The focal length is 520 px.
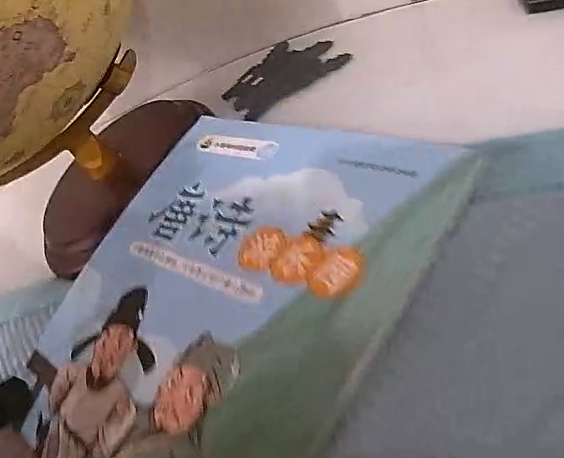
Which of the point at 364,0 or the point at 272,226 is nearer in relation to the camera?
the point at 272,226

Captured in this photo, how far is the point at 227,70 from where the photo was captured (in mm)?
356

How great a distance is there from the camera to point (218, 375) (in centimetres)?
17.4

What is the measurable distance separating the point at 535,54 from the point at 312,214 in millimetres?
140

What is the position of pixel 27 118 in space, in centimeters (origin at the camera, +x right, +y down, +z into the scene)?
(-11.2, -5.6, 20.7)

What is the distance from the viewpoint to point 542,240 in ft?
0.502

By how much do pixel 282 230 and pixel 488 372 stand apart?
0.099 metres

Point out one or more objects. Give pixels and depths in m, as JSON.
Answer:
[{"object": "book", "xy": [222, 328], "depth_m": 0.188}]

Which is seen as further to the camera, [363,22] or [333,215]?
[363,22]

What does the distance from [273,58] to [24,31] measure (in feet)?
0.596

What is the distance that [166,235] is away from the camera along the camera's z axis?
0.236 meters

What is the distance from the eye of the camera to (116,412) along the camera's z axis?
7.38 inches

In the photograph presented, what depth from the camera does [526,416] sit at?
12.1 cm

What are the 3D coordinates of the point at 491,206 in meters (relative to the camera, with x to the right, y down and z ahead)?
(0.072, -0.011, 0.171)

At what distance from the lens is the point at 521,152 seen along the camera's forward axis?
18.2 cm

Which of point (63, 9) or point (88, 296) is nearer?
point (63, 9)

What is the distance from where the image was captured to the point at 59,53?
0.652 feet

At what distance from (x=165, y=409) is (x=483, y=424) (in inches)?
4.39
